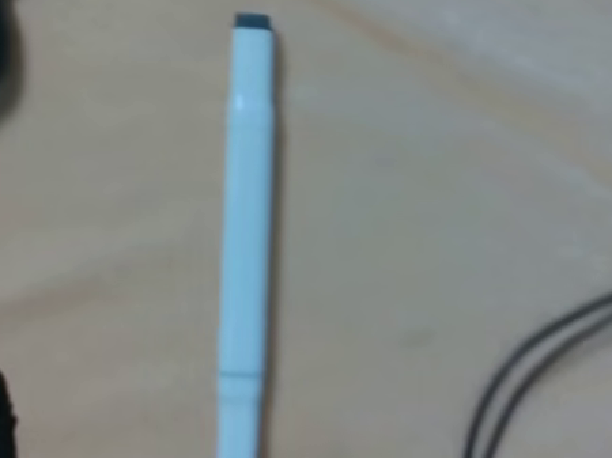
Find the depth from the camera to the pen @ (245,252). About 267 mm.
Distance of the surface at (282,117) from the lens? Maybe 271 mm.
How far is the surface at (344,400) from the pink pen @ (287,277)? I can't tell, because I don't see any pink pen.
